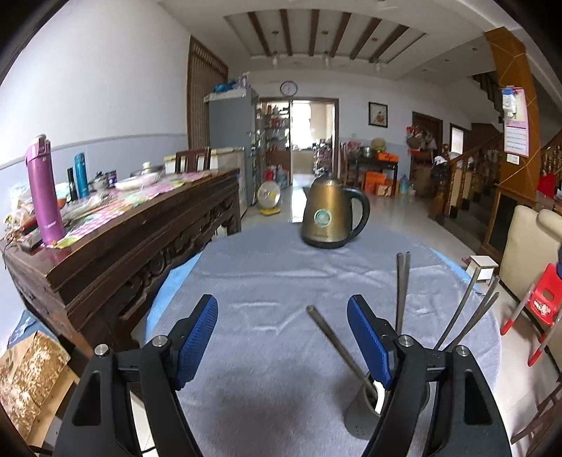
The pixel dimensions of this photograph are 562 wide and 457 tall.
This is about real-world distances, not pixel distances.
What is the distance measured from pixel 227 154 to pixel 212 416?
2.120 m

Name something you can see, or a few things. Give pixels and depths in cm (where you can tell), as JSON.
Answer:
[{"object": "kettle", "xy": [332, 214], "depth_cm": 62.5}, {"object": "grey cloth", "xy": [266, 274], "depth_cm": 53.9}, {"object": "cluttered sideboard", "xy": [116, 225], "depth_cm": 31.5}, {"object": "holder", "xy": [361, 409]}]

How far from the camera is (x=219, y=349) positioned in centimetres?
32.6

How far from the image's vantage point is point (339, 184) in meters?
0.621

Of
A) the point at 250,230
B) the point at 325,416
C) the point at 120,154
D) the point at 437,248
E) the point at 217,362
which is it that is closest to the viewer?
the point at 325,416

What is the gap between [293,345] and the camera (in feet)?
1.119

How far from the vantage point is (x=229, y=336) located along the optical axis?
35.5 centimetres

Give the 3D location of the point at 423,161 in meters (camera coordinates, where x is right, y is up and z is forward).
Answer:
(3.444, 1.917, 4.100)

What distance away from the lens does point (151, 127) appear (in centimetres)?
153.0

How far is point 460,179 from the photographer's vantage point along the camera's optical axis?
231.5 centimetres

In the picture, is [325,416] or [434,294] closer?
[325,416]

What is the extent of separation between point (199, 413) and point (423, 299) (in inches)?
19.95

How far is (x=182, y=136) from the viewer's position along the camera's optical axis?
2.131 metres

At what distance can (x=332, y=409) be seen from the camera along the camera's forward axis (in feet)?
0.740

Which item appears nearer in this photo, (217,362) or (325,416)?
(325,416)

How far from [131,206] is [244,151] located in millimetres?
2657

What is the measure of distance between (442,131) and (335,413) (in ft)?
19.906

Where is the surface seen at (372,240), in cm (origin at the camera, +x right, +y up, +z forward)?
(32.9, 0.3, 72.0)
